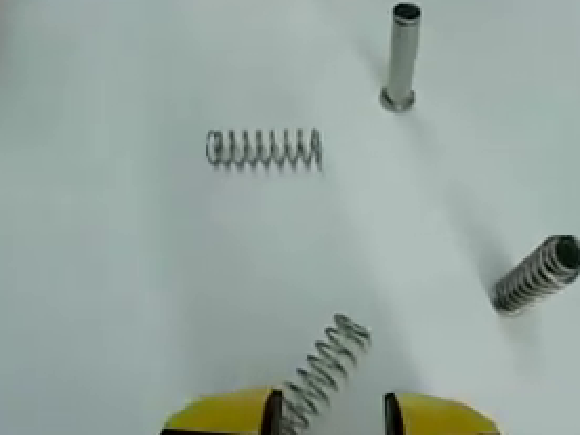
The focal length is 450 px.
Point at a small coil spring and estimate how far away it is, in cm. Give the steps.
Location: (225, 148)
Endpoints: (206, 148), (320, 148)
Size in pixels = 320 − 206 = 114 px
Actual size ≈ 5.4 cm
Depth = focal length × actual size / size in pixels = 450 × 5.4 / 114 = 21.3 cm
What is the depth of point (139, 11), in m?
0.259
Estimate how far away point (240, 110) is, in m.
0.215
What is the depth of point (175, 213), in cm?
19.2
